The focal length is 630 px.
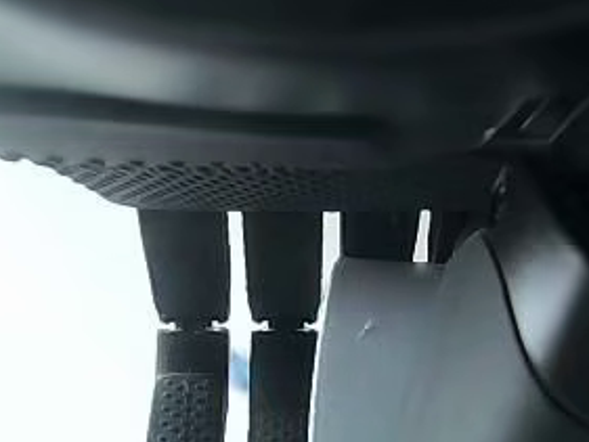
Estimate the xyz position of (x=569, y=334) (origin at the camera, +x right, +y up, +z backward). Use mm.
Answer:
(28, -11, -62)

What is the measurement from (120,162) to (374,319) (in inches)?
1.95

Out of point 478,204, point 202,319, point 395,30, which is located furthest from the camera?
point 202,319

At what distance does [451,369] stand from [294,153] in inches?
1.30

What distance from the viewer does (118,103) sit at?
0.216ft

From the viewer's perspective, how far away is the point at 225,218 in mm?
139

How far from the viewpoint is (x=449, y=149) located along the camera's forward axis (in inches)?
2.69

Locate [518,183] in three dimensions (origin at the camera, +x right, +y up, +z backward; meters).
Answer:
(0.025, 0.004, -0.071)

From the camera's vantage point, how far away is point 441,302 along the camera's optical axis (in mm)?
86

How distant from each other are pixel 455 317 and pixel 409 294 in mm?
28

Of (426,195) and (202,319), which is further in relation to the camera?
(202,319)

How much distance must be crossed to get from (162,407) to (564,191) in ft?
0.38

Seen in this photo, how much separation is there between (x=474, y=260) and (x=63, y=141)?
0.05 m

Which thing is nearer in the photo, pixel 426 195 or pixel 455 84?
pixel 455 84

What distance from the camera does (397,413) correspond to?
0.319ft

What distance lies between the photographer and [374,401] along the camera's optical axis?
0.328ft

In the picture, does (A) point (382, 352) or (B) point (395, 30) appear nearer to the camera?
(B) point (395, 30)

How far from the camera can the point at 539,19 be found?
5.6 centimetres

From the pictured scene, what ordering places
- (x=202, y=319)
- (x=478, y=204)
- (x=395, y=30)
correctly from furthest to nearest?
(x=202, y=319)
(x=478, y=204)
(x=395, y=30)

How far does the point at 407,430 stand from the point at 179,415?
0.08m

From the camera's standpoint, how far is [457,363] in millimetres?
76

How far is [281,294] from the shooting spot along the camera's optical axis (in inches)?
5.58

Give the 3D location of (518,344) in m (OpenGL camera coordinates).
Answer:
(0.024, -0.013, -0.066)
